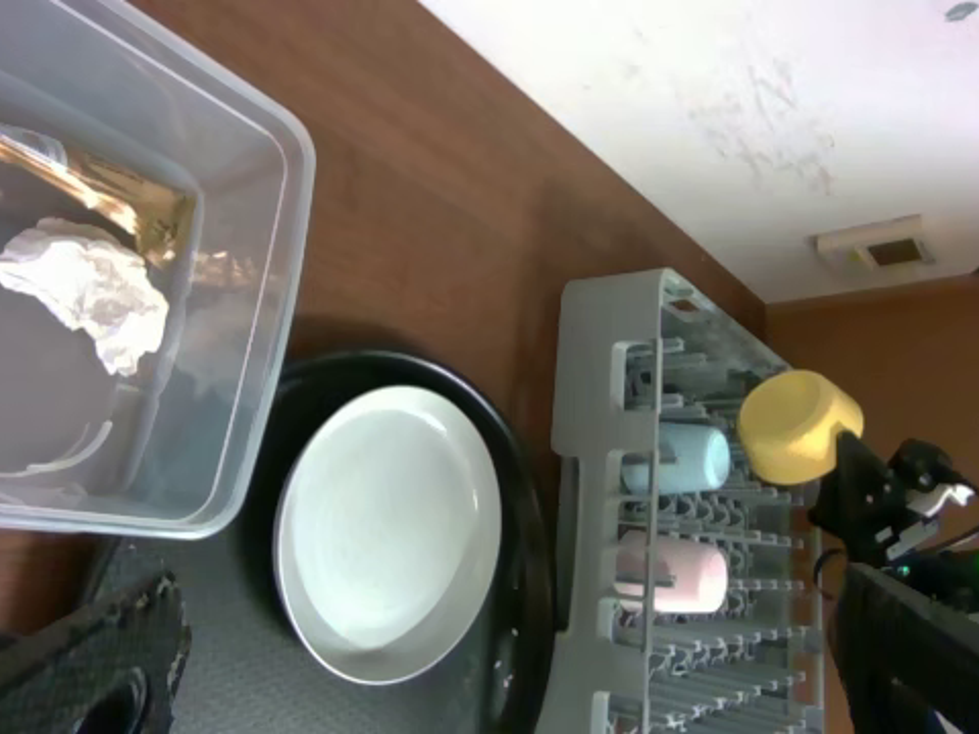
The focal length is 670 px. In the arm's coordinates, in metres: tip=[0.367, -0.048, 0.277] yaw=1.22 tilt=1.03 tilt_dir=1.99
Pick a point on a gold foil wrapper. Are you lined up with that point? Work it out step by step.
Gold foil wrapper: pixel (147, 206)
Spot straight below the gripper: (55, 532)
Gap right in the picture ≈ 0.038 m
Gap up in the picture ≈ 0.147 m
Picture right, in the arm's axes = (cos(yaw), sin(yaw)) = (cos(1.22), sin(1.22)) = (0.344, 0.939)
Picture up, in the arm's axes = (-sin(yaw), cos(yaw)) = (-0.939, 0.344)
Move = gap right × picture right + gap up × picture up = 0.038 × (0.344, 0.939) + 0.147 × (-0.939, 0.344) = (-0.125, 0.086) m
New position = tip + move = (0.367, -0.048) + (-0.125, 0.086) = (0.242, 0.038) m
Distance to move = √((-0.125)² + 0.086²) = 0.152 m
Lined up (within 0.02 m)? 0.152 ≥ 0.02, so no
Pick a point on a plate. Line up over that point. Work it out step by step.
Plate: pixel (386, 516)
Spot straight below the gripper: (55, 532)
Gap right in the picture ≈ 0.219 m
Gap up in the picture ≈ -0.002 m
Picture right, in the arm's axes = (cos(yaw), sin(yaw)) = (cos(1.22), sin(1.22)) = (0.344, 0.939)
Picture up, in the arm's axes = (-sin(yaw), cos(yaw)) = (-0.939, 0.344)
Move = gap right × picture right + gap up × picture up = 0.219 × (0.344, 0.939) + (-0.002) × (-0.939, 0.344) = (0.077, 0.205) m
New position = tip + move = (0.367, -0.048) + (0.077, 0.205) = (0.444, 0.157) m
Distance to move = √(0.077² + 0.205²) = 0.219 m
Lined up before the move (within 0.02 m)? 0.219 ≥ 0.02, so no
